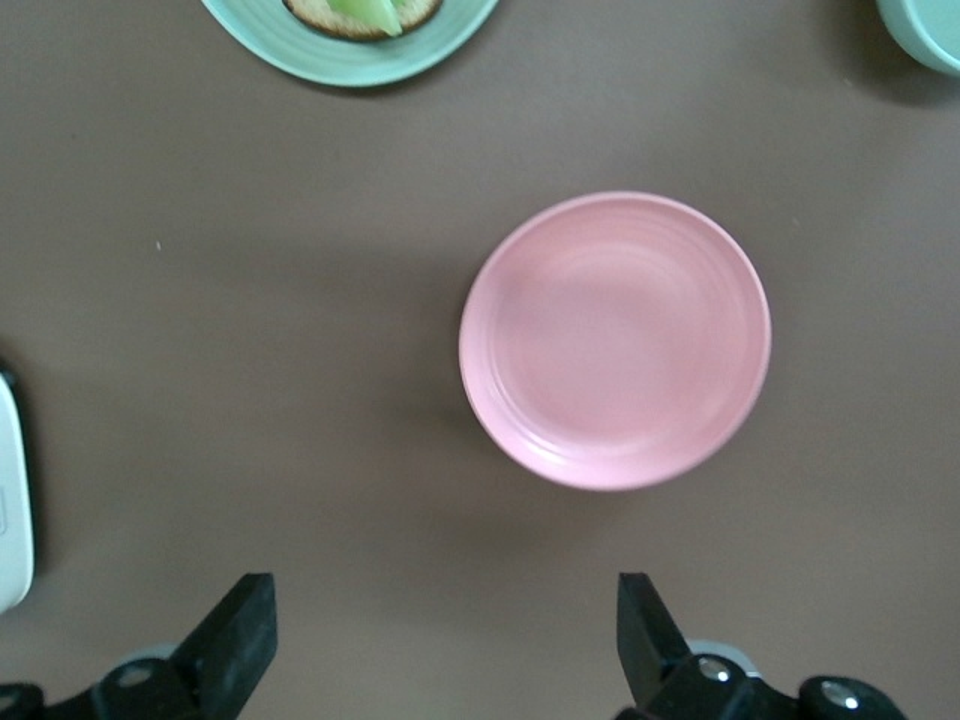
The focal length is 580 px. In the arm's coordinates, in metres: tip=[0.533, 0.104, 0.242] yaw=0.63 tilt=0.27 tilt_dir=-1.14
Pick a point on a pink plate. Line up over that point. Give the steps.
Pink plate: at (615, 330)
Where the gripper would land: (486, 339)
Gap right in the picture ≈ 0.087 m
Gap up in the picture ≈ 0.001 m
Picture right, in the arm's axes = (cos(yaw), sin(yaw)) = (cos(0.63), sin(0.63)) = (0.808, 0.589)
Picture up, in the arm's axes = (-sin(yaw), cos(yaw)) = (-0.589, 0.808)
Move = gap right × picture right + gap up × picture up = 0.087 × (0.808, 0.589) + 0.001 × (-0.589, 0.808) = (0.070, 0.052) m
Goal = tip + move = (0.533, 0.104) + (0.070, 0.052) = (0.603, 0.156) m
Length of the move = √(0.070² + 0.052²) = 0.087 m
Already lined up (within 0.02 m)? 0.087 ≥ 0.02, so no
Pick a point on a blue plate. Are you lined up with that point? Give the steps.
Blue plate: at (261, 26)
Where the gripper would land: (486, 339)
Gap right in the picture ≈ -0.128 m
Gap up in the picture ≈ 0.188 m
Picture right, in the arm's axes = (cos(yaw), sin(yaw)) = (cos(0.63), sin(0.63)) = (0.808, 0.589)
Picture up, in the arm's axes = (-sin(yaw), cos(yaw)) = (-0.589, 0.808)
Move = gap right × picture right + gap up × picture up = -0.128 × (0.808, 0.589) + 0.188 × (-0.589, 0.808) = (-0.214, 0.077) m
Goal = tip + move = (0.533, 0.104) + (-0.214, 0.077) = (0.319, 0.181) m
Length of the move = √((-0.214)² + 0.077²) = 0.227 m
Lined up (within 0.02 m)? 0.227 ≥ 0.02, so no
